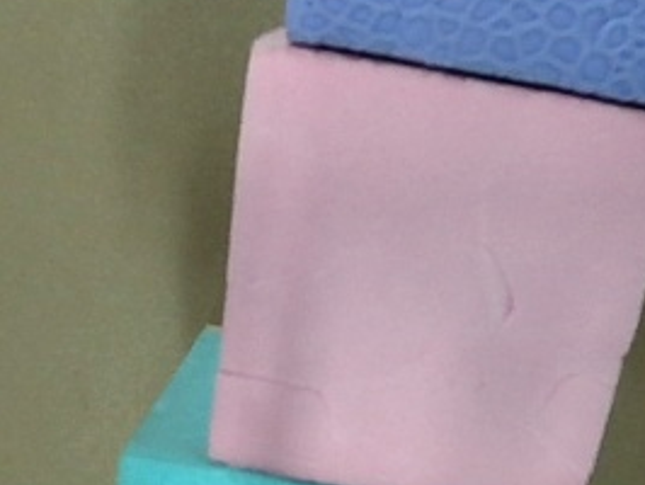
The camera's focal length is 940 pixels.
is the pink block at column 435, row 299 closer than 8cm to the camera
No
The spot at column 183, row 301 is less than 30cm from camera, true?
Yes
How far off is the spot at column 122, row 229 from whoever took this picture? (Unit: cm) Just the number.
20
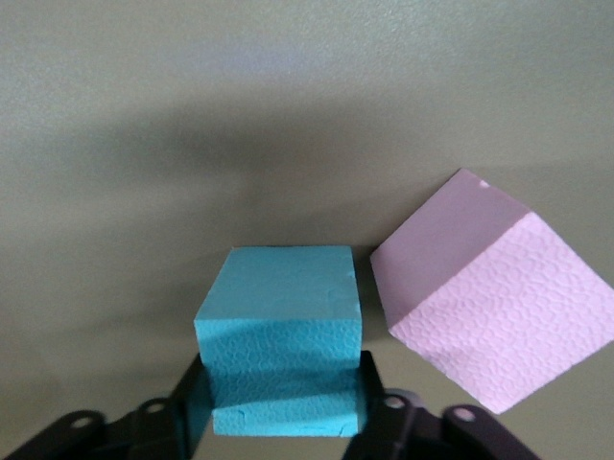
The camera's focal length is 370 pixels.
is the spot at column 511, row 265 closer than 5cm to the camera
No
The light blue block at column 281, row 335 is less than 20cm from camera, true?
Yes
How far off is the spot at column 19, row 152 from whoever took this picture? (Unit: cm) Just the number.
17
